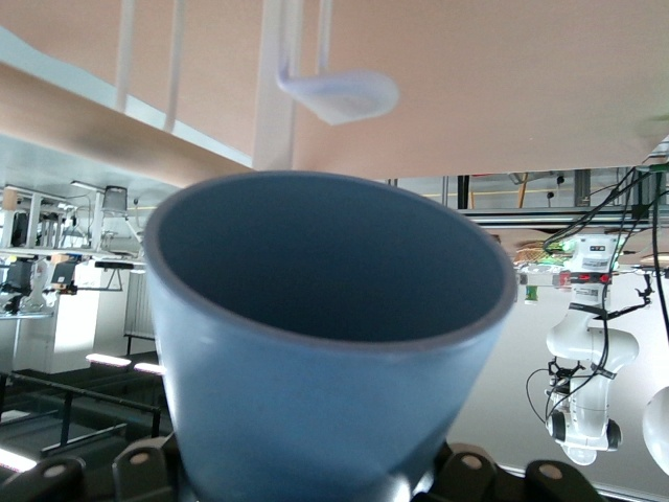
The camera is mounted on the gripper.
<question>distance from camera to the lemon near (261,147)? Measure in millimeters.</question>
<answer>Not in view</answer>
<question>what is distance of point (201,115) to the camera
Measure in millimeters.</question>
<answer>494 mm</answer>
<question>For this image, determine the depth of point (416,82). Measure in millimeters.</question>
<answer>392 mm</answer>
